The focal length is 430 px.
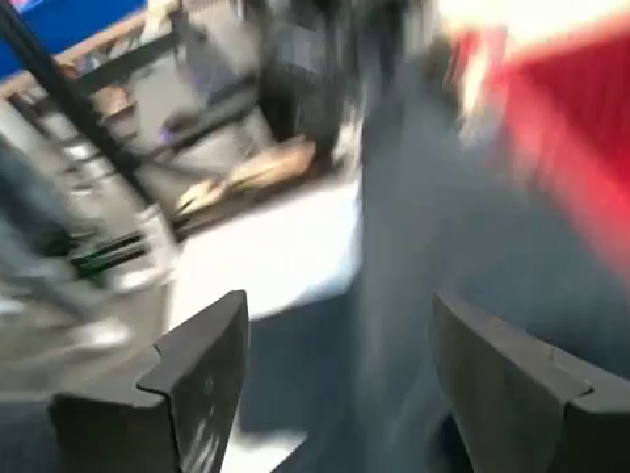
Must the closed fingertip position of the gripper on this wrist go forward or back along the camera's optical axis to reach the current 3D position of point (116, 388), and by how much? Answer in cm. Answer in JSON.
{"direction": "back", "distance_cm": 5.1}

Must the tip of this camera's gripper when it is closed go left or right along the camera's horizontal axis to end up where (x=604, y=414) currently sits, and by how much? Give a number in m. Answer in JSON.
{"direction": "right", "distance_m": 0.030}

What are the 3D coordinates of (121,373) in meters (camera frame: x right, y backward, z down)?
(-0.029, -0.062, 0.020)

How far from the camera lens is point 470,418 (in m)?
0.085

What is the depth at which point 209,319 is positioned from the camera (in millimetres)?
83

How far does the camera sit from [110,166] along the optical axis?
75.9cm

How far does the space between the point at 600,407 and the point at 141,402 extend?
6.0cm

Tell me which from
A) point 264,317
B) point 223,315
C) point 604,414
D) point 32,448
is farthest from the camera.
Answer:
point 264,317

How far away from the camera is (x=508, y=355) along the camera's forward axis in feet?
0.238

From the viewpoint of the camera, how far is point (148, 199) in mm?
832

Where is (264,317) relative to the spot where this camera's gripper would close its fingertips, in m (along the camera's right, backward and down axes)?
(-0.083, -0.526, 0.102)

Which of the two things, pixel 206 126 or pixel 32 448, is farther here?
pixel 206 126

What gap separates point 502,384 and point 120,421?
0.062 metres

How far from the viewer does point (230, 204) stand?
88.5 centimetres

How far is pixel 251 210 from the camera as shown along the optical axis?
854mm

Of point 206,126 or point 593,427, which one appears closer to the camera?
point 593,427

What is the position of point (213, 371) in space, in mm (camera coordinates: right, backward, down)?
(-18, -73, 24)

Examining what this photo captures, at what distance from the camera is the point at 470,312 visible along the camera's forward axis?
0.092 m

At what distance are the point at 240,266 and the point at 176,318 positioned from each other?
144 mm

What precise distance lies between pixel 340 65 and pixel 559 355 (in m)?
0.292

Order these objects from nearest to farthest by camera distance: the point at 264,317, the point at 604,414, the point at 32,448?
1. the point at 32,448
2. the point at 604,414
3. the point at 264,317

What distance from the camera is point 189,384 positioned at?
6.2 centimetres

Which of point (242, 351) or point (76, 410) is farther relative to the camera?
point (242, 351)

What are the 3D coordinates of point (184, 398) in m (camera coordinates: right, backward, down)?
(-0.019, -0.060, 0.023)

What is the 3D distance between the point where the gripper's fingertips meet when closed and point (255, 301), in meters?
0.605

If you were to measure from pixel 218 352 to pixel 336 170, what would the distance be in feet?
2.485

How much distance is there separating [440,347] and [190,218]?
852 millimetres
